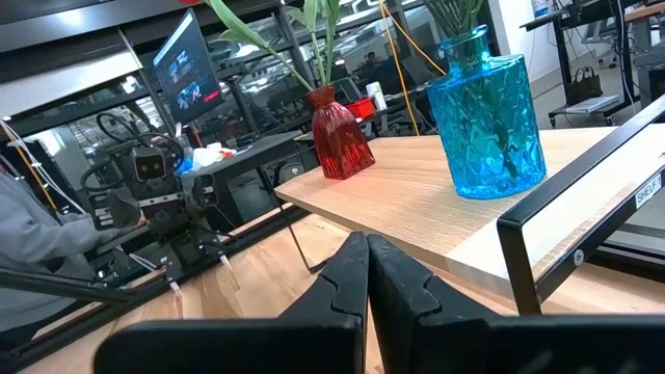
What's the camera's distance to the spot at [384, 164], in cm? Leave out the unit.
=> 39.9
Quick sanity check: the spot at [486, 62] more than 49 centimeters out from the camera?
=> no
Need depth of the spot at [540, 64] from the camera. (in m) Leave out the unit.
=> 4.800
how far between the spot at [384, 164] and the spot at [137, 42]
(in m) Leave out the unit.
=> 3.575
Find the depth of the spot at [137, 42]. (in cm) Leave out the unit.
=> 310.5
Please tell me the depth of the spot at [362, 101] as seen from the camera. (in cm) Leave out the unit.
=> 263.2
